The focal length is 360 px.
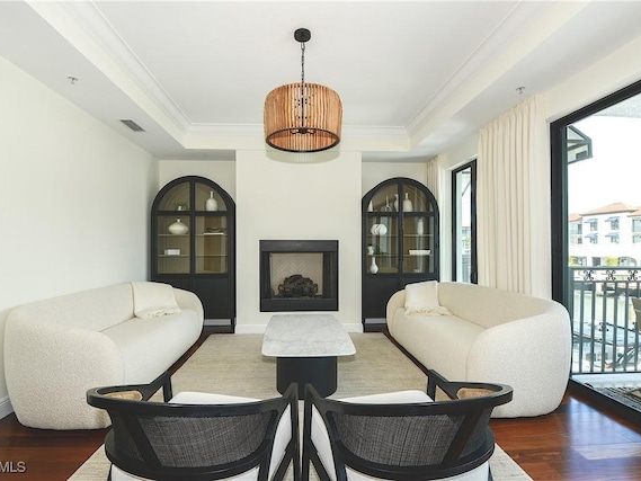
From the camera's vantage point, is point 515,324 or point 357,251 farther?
point 357,251

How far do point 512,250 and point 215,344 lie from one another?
3.25m

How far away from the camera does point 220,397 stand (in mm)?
1714

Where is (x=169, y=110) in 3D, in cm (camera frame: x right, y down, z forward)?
(-166, -142, 392)

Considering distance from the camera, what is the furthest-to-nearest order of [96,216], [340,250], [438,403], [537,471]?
[340,250], [96,216], [537,471], [438,403]

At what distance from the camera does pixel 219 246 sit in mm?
4936

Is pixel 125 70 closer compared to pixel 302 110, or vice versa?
pixel 302 110

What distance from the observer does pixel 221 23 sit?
7.98 feet

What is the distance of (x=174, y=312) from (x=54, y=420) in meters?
1.68

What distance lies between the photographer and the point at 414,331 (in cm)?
357

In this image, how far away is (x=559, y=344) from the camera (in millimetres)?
2491

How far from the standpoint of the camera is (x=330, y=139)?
2.84 meters

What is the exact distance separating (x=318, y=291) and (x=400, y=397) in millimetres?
3301

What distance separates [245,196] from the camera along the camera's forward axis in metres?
4.79

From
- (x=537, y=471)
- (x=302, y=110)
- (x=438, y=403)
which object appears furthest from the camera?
(x=302, y=110)

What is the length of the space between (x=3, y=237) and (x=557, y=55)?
393 cm

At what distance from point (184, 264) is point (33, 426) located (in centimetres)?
282

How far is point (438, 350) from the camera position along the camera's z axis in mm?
3005

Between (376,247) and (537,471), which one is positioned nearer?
(537,471)

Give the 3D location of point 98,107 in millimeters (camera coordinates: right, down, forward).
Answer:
(-2029, -1214, 3248)

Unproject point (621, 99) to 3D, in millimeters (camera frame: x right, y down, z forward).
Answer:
(2051, -962, 2551)

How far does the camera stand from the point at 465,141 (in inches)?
181

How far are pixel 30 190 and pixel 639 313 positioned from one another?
4.44 m
